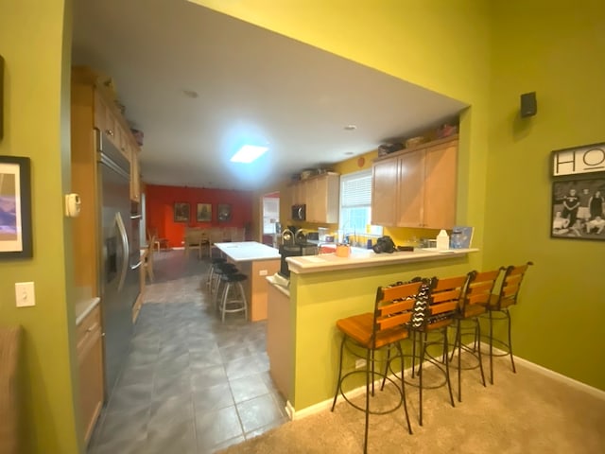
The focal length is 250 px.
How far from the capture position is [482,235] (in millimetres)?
2654

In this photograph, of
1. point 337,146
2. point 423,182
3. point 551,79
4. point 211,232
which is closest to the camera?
point 551,79

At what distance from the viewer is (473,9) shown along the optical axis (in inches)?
95.2

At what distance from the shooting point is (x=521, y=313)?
96.0 inches

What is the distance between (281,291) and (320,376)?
2.24 ft

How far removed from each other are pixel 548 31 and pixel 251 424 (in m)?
4.01

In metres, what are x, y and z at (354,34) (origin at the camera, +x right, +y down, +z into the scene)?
(0.37, -1.35, 1.73)

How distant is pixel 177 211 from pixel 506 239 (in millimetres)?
10305

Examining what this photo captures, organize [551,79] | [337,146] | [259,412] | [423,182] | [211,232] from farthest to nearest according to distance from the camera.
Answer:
[211,232], [337,146], [423,182], [551,79], [259,412]

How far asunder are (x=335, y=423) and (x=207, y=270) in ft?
17.8

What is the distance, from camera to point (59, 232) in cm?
111

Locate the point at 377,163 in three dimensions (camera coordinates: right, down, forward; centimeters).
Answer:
(112, -95, 366)

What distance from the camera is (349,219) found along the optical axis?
15.9ft

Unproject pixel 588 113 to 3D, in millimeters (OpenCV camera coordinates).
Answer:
(2293, -913, 1974)

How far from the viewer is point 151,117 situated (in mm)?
2760

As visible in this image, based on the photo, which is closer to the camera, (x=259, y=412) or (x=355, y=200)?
(x=259, y=412)

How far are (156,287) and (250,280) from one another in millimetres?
2523

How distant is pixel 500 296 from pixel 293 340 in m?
1.78

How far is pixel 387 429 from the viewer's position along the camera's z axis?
5.39 ft

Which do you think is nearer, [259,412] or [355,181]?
[259,412]

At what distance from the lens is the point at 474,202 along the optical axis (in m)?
2.55

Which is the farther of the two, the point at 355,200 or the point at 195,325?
the point at 355,200

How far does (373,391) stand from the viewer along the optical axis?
1983 millimetres
